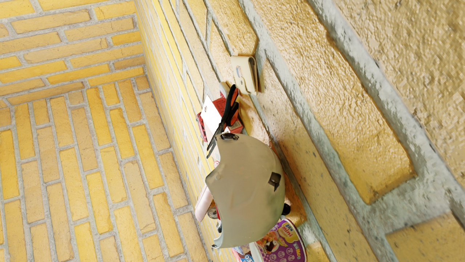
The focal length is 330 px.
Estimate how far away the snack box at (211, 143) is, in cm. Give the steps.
Edge pixels: (213, 120), (216, 160)
Real size ≈ 13.9 cm
Apparent size = sqrt((216 - 213)^2 + (160 - 120)^2) = 40 px
Distance = focal length * real size / apparent size = 330 * 13.9 / 40 = 114.7 cm
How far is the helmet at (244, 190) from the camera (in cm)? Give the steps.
Edge pixels: (242, 133), (242, 245)
Real size ≈ 23.5 cm
Apparent size = 245 - 133 = 112 px
Distance = focal length * real size / apparent size = 330 * 23.5 / 112 = 69.2 cm
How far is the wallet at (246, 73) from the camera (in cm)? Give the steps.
Edge pixels: (242, 56), (246, 94)
Real size ≈ 8.4 cm
Apparent size = sqrt((246 - 242)^2 + (94 - 56)^2) = 38 px
Distance = focal length * real size / apparent size = 330 * 8.4 / 38 = 72.9 cm
